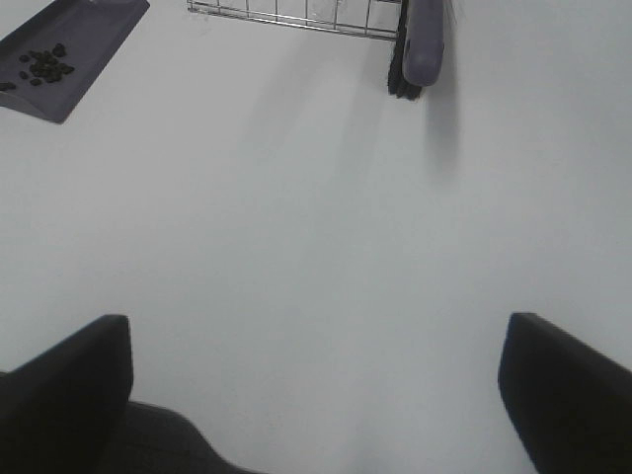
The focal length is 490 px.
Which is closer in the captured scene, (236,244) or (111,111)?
(236,244)

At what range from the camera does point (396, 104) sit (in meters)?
0.521

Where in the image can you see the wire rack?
[295, 15]

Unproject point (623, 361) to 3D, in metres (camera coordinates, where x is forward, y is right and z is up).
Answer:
(0.361, 0.222, -0.103)

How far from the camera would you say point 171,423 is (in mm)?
332

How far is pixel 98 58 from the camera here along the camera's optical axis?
21.72 inches

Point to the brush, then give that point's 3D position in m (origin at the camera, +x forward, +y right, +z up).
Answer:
(421, 44), at (0.358, 0.076, 0.126)

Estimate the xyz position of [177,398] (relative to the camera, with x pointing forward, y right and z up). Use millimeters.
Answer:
(341, -95, -123)

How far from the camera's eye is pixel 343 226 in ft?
1.399

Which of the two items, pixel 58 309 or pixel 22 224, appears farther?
pixel 22 224

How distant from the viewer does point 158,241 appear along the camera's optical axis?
41.4cm

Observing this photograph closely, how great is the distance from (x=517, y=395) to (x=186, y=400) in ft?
0.911

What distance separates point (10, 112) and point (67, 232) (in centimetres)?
17.6

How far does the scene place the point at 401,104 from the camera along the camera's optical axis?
0.522 m

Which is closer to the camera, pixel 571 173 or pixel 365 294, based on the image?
pixel 365 294

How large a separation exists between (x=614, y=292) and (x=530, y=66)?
28.6 cm

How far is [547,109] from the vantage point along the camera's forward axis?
0.520 m

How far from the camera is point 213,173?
0.459 meters

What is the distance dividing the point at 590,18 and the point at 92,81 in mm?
594
